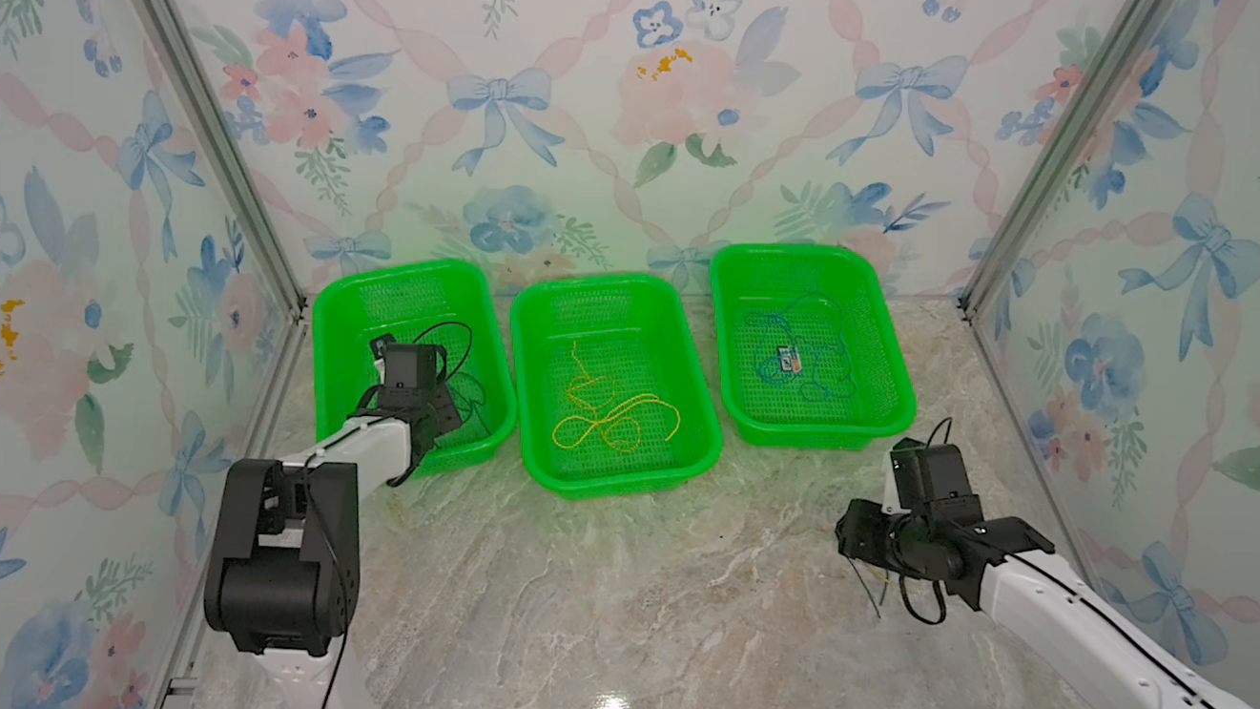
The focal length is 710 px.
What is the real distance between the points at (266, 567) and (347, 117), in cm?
71.2
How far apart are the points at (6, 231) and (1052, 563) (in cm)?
94.9
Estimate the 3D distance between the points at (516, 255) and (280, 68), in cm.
43.6
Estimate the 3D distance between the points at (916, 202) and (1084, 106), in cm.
23.9
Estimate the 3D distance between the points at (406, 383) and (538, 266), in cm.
48.7
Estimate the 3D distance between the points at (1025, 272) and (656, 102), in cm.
65.7
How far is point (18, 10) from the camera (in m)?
0.669
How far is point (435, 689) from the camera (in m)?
0.836
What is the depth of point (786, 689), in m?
0.836
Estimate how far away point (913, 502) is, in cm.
69.8
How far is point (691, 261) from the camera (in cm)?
120.9
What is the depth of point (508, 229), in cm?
116.2
